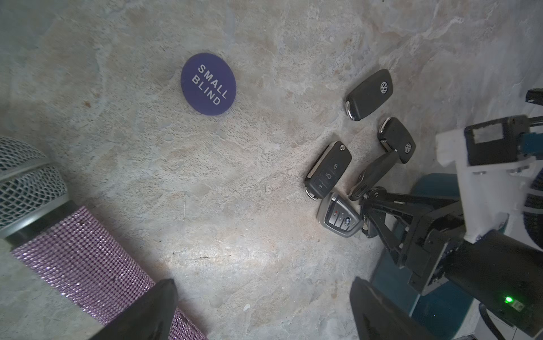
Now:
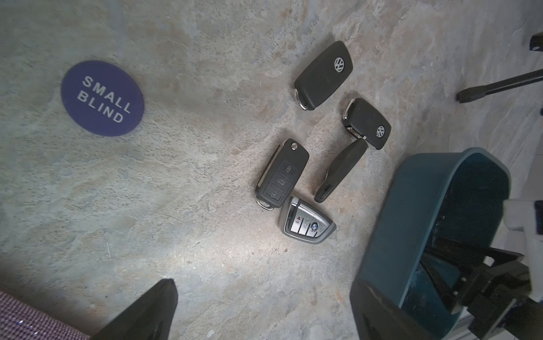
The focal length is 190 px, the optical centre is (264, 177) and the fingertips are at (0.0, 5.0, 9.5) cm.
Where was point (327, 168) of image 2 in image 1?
[362, 172]
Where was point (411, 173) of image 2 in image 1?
[426, 189]
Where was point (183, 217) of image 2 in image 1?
[245, 194]
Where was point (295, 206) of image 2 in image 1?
[334, 201]
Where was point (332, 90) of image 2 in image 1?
[376, 107]
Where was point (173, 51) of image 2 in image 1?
[263, 56]
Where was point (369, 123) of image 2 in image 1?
[400, 139]
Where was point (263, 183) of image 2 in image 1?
[313, 175]
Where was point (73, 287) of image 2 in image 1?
[150, 238]
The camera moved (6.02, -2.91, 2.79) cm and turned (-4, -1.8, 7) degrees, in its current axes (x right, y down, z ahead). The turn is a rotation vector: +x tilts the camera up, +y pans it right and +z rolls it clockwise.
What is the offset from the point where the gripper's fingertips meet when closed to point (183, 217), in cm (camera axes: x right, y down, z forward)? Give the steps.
In image 1: (245, 194)
Lens distortion: small
Corrected for the turn = (245, 194) rotated by (4, 1.8, -7) degrees = (252, 183)
Shift in x = 252 - 183 = 69 px
Pixels from centre = 252 - 264 = -12 px
Depth = (focal length * move right - pixels from centre * move ahead) / shift = (190 * 6.02 - (-12) * 2.79) / 69 = (1143.8 - (-33.48)) / 69 = 1177.28 / 69 = 17.1 cm
Right of the camera: about -7.2 cm
Down from the camera: about 3.4 cm
Offset = (right, down, depth) - fingertips = (-7.2, 3.4, 17.1) - (0.0, 5.0, 9.5) = (-7.2, -1.6, 7.6) cm
If I closed now, would that point be between the fingertips? no
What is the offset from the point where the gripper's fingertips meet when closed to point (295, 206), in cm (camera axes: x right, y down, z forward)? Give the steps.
In image 1: (334, 201)
Lens distortion: small
Corrected for the turn = (334, 201) rotated by (4, 1.8, -7) degrees = (342, 179)
Shift in x = 342 - 295 = 47 px
Pixels from centre = 342 - 264 = 78 px
Depth = (focal length * move right - pixels from centre * move ahead) / shift = (190 * 6.02 - 78 * 2.79) / 47 = (1143.8 - 217.62) / 47 = 926.18 / 47 = 19.7 cm
Right of the camera = (x - centre x) * depth / focal length = (295 - 264) * 19.7 / 190 = 3.2 cm
Down from the camera = (y - centre y) * depth / focal length = (206 - 177) * 19.7 / 190 = 3.0 cm
Offset = (right, down, depth) - fingertips = (3.2, 3.0, 19.7) - (0.0, 5.0, 9.5) = (3.2, -2.0, 10.2) cm
If I closed now, would that point be between the fingertips? no
